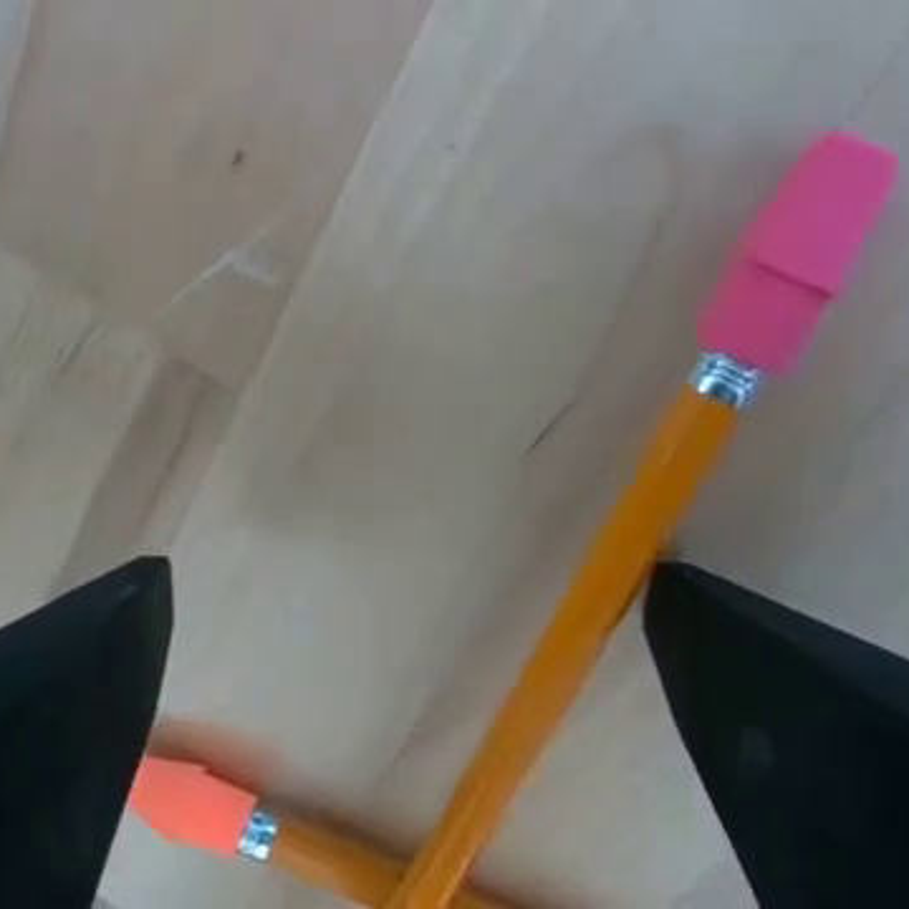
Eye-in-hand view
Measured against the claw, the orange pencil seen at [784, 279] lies right.
